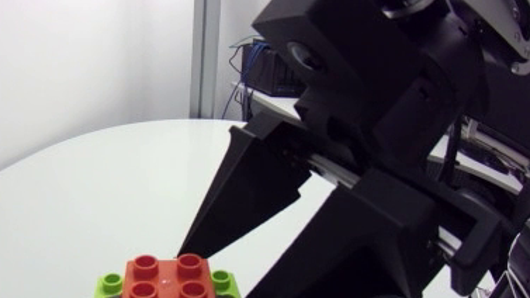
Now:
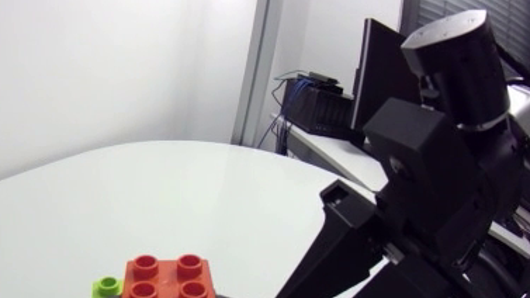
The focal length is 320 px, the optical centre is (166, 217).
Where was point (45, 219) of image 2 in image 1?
[3, 228]
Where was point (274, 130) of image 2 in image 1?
[237, 98]
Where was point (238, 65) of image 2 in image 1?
[189, 39]
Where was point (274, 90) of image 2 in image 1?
[231, 58]
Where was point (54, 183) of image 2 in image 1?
[10, 190]
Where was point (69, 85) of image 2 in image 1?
[13, 88]
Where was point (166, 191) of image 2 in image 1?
[123, 178]
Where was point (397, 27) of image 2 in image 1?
out of view
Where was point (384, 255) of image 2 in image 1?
moved
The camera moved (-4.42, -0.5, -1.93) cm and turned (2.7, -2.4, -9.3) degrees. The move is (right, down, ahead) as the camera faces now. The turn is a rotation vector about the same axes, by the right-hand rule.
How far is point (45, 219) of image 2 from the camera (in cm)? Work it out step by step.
Match in image 1: (3, 228)
Lens distortion: too large to triangulate
Depth ≈ 48.3 cm
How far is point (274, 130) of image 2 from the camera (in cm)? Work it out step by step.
Match in image 1: (237, 98)
Lens distortion: too large to triangulate
Depth ≈ 137.8 cm
